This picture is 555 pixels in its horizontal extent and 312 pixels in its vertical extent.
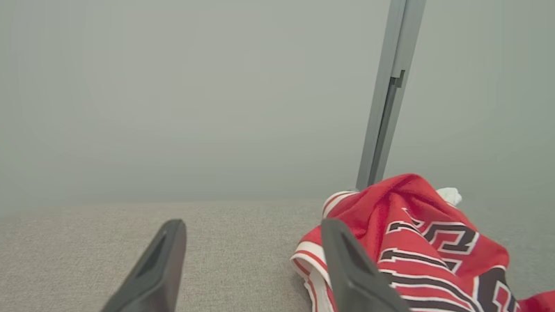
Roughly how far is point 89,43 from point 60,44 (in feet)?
0.168

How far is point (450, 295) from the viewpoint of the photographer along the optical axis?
0.178 meters

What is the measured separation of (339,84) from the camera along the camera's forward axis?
71.6 centimetres

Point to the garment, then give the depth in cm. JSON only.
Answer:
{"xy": [442, 287], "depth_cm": 18.4}

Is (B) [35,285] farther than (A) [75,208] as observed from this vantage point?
No

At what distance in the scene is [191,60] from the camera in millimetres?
660

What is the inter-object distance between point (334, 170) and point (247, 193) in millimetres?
203

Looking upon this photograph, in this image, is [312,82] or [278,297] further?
[312,82]

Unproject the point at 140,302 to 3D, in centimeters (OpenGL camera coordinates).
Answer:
(-2.9, -3.1, -6.9)

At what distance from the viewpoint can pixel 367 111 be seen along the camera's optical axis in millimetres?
746

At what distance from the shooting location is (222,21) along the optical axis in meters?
0.644

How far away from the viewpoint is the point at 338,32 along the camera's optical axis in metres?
0.679

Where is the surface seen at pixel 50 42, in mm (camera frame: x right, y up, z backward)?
(-402, 201, -612)

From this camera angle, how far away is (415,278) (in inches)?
7.65

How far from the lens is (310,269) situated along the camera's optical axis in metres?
0.280

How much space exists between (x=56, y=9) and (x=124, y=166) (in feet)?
0.985

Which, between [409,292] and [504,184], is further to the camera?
[504,184]

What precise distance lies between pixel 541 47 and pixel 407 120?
0.300 metres
